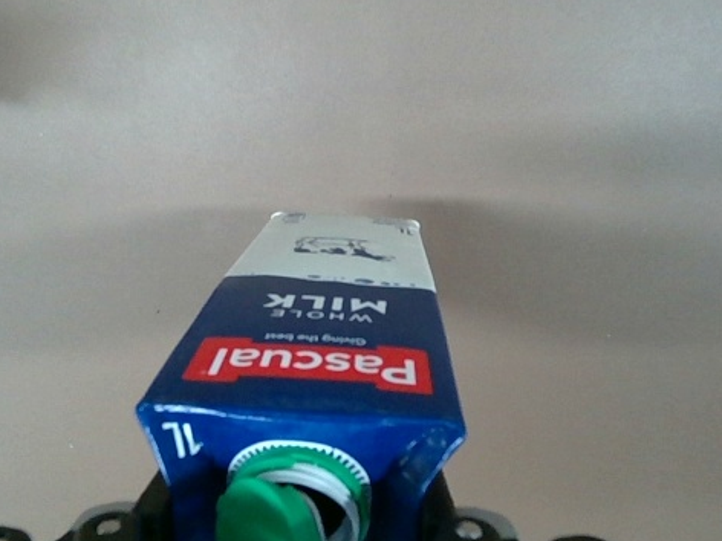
Could you check which is nearer to the camera, the point at (361,443) or the point at (46,347)? -> the point at (361,443)
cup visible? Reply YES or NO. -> NO
How far back from the lens is the milk at (315,355)? Roughly is fine. Don't use digits. -> fifteen centimetres
How far is the point at (63,124) from where the picture was taken? Roughly is fine. Don't use digits. -> forty-four centimetres
